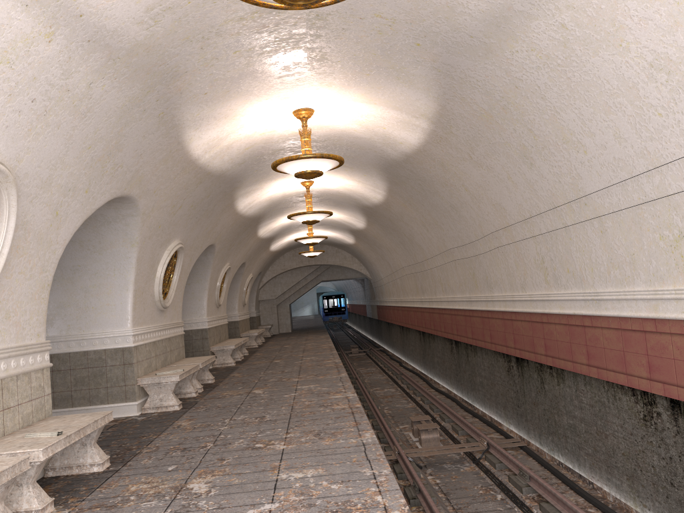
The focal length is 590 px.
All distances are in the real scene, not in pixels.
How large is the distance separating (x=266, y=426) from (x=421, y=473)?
2.40 meters

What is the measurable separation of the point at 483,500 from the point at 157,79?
5.89 metres

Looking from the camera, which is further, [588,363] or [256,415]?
[256,415]

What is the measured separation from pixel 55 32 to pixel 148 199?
388cm

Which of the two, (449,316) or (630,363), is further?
(449,316)

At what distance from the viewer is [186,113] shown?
6715mm

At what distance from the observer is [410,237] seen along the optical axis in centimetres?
1451

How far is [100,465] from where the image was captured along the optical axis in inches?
214

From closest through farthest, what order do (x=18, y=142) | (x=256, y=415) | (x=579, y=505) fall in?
(x=18, y=142) → (x=579, y=505) → (x=256, y=415)

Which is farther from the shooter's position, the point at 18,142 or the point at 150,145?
the point at 150,145

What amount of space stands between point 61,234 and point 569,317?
561 cm

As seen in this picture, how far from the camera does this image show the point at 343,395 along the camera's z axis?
8566 millimetres

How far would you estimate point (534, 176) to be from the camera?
6.67m

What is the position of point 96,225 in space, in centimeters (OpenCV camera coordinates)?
(-329, -42, 794)

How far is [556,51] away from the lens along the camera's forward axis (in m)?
4.76

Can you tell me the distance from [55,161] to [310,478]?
3469 mm

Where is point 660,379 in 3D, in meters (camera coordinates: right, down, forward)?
(2.78, 1.07, 5.17)

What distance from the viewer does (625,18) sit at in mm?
3958

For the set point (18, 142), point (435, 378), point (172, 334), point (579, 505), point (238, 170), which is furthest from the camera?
point (435, 378)

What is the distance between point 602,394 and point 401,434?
16.1 feet

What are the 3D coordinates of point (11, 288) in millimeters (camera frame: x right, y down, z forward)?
(-2848, 279, 5108)

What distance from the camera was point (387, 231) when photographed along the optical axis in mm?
16360

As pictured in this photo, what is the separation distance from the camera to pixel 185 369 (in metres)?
9.24
